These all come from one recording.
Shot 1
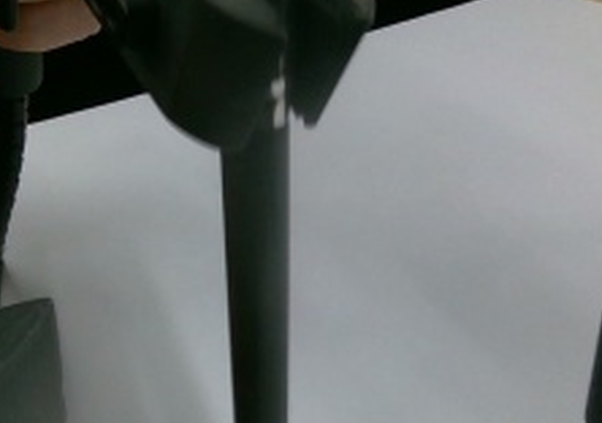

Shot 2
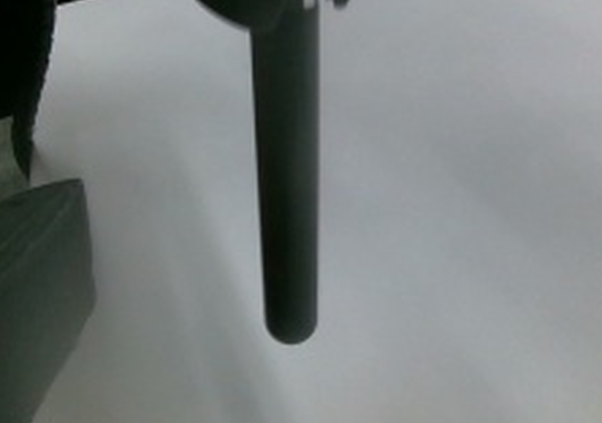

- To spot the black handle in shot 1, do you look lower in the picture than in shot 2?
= yes
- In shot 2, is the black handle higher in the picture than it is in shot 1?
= yes
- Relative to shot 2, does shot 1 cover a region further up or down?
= up
